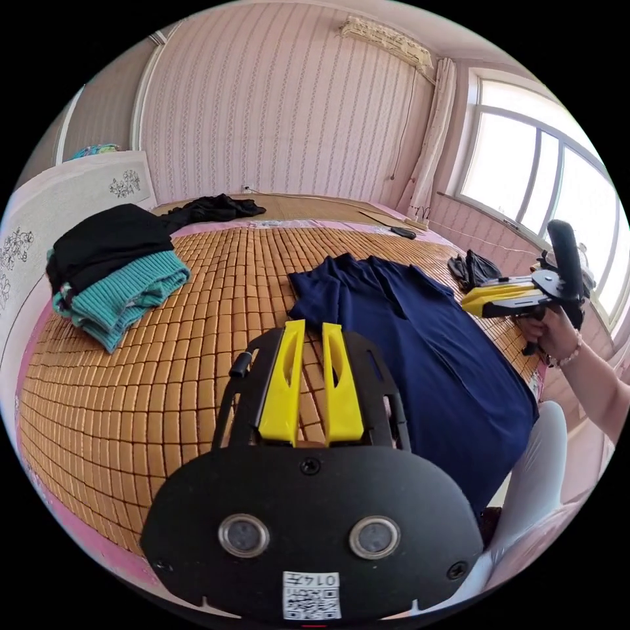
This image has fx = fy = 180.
Question: What's the distance between the surface at column 363, row 426 and the surface at column 293, row 277?
Answer: 35.5 cm

Question: What's the distance between the surface at column 322, row 193 and the surface at column 415, row 304?
Answer: 168.0 cm

Question: What's the distance between the surface at column 462, row 386 and the surface at column 440, row 214?
Answer: 217.5 cm

